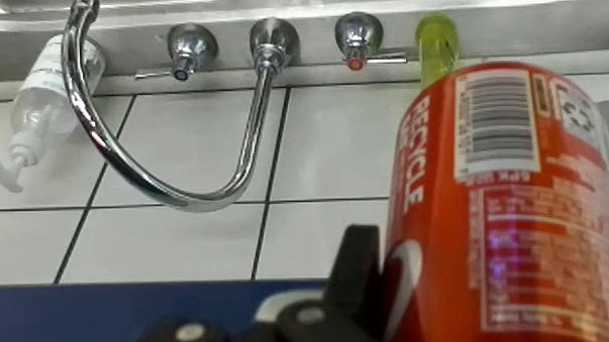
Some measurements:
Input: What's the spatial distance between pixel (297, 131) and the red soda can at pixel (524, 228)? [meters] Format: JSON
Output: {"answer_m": 0.758}
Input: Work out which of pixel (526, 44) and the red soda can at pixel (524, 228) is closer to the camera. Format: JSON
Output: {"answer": "red soda can at pixel (524, 228)"}
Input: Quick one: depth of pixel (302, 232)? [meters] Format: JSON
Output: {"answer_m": 0.769}
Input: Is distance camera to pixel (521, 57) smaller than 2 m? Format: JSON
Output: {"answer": true}
